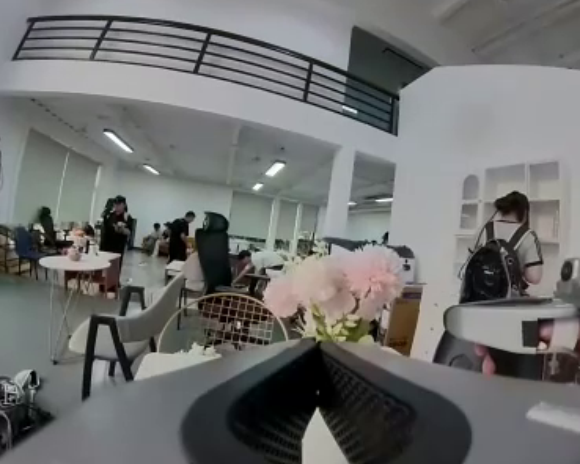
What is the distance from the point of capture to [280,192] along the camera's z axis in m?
6.09

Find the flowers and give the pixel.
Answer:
(340, 283)

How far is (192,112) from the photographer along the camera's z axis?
2.65 meters

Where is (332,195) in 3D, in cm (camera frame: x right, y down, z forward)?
(57.8, -49.8, 318.9)

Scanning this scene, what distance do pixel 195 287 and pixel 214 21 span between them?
360.5 centimetres

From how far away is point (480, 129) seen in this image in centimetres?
198.6

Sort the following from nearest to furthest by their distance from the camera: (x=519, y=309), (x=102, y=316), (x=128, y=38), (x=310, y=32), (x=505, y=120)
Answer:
1. (x=519, y=309)
2. (x=102, y=316)
3. (x=505, y=120)
4. (x=128, y=38)
5. (x=310, y=32)

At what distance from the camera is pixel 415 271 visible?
267.7 centimetres

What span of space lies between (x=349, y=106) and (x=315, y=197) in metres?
2.93

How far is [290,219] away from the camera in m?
6.26

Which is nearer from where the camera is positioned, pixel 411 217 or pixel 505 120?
pixel 505 120

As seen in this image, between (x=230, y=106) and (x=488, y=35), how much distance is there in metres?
5.74

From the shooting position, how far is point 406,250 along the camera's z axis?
260.6 cm

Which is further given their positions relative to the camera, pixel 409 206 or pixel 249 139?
pixel 249 139

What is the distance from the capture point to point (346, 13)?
312.2 centimetres

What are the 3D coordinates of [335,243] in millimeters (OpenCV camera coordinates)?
(454, 112, 2340)

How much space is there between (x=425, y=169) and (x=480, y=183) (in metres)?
1.05

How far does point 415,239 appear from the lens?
2.77m
